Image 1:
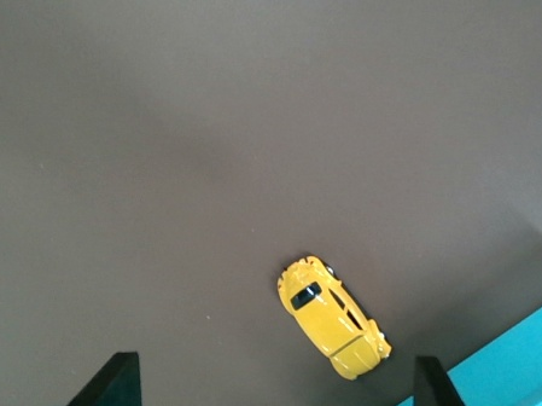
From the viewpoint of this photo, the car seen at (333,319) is 35.1 cm away.
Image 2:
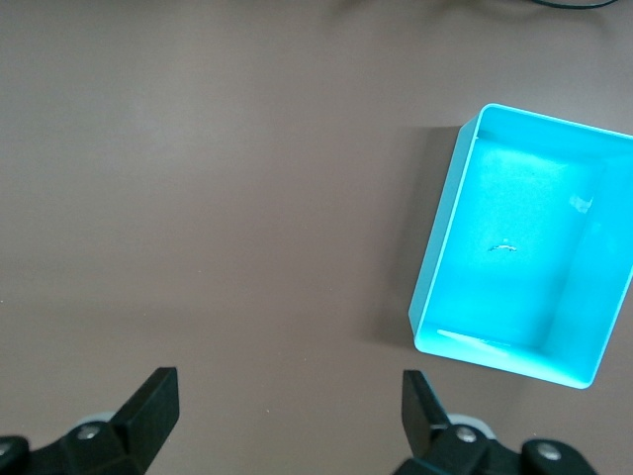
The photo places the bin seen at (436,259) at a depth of 49.3 cm.
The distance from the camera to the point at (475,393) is 61.3 cm.
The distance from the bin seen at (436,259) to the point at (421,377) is 37.6 cm.
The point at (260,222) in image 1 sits 37.8 cm from the camera.
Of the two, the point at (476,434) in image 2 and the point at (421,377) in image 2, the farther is the point at (421,377) in image 2.
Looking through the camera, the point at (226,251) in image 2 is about 59.2 cm away.
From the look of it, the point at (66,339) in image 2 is 62.5 cm from the camera.
